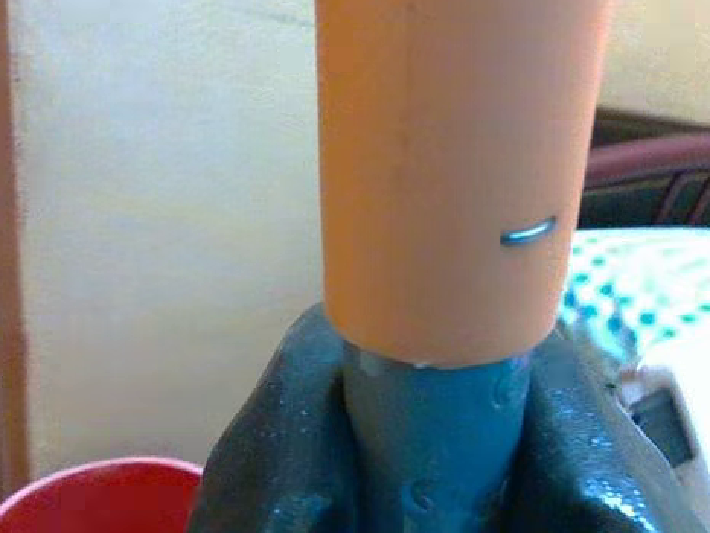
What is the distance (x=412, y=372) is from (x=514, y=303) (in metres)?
0.012

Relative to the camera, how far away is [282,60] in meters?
0.659

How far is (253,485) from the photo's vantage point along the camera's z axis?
59 mm

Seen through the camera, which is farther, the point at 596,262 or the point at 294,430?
the point at 596,262

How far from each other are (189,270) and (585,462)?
0.712 m

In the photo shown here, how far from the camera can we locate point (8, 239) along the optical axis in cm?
63.2

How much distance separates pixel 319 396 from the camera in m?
0.067

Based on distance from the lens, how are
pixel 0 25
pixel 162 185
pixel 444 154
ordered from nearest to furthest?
pixel 444 154, pixel 0 25, pixel 162 185

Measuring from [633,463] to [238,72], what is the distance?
0.641 m

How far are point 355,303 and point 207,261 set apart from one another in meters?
0.704

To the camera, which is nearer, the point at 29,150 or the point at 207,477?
the point at 207,477

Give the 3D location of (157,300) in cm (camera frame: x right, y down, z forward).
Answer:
(-23.5, 4.2, 73.9)

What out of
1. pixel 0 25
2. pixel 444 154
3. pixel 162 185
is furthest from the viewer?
pixel 162 185

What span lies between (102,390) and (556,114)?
0.808 m

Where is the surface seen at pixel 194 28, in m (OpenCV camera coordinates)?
(-0.154, -0.229, 0.604)

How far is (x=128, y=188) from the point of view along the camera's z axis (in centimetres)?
65.6

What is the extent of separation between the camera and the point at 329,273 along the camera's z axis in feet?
0.198

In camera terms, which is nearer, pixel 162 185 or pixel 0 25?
pixel 0 25

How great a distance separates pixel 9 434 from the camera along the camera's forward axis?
747 mm

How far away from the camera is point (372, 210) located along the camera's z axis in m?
0.056

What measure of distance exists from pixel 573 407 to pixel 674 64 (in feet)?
3.391

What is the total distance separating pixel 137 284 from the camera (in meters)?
0.717

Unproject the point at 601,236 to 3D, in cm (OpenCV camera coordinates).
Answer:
(27.8, -3.3, 69.5)
